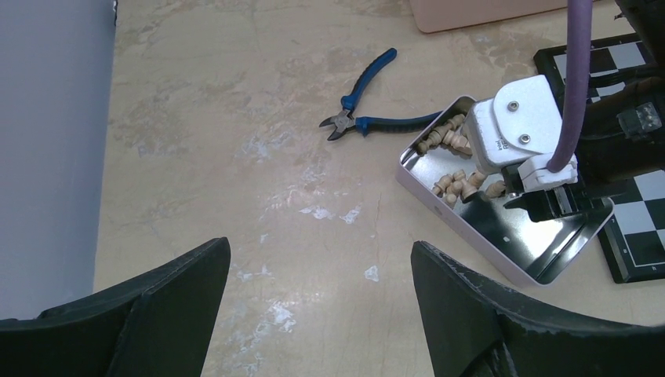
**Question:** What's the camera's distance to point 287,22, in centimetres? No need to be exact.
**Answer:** ~50 cm

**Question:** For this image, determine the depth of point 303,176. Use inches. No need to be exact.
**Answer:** ~17 in

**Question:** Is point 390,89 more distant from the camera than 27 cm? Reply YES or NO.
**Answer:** YES

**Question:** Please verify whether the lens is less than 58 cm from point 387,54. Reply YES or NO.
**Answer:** YES

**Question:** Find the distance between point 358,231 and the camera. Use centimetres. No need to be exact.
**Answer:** ~39 cm

